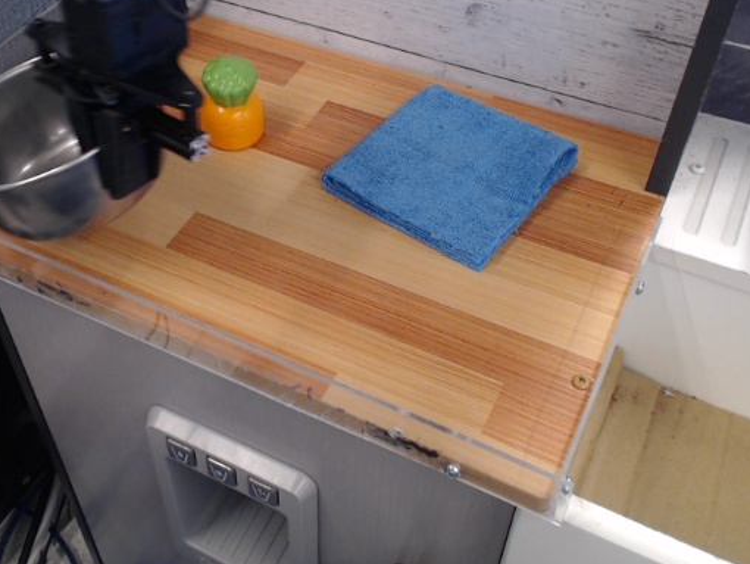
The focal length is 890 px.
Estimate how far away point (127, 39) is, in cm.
36.2
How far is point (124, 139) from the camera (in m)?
0.378
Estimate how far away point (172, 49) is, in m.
0.383
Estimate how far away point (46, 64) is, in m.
0.410
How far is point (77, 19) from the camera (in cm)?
36.1
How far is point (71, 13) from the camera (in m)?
0.362
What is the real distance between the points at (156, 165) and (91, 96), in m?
0.045
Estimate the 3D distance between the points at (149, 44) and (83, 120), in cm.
4.7
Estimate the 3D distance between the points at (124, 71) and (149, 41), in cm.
1.7
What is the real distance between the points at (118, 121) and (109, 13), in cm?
4.6
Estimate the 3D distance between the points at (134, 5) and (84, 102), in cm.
5.2
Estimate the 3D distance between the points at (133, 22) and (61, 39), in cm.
4.7
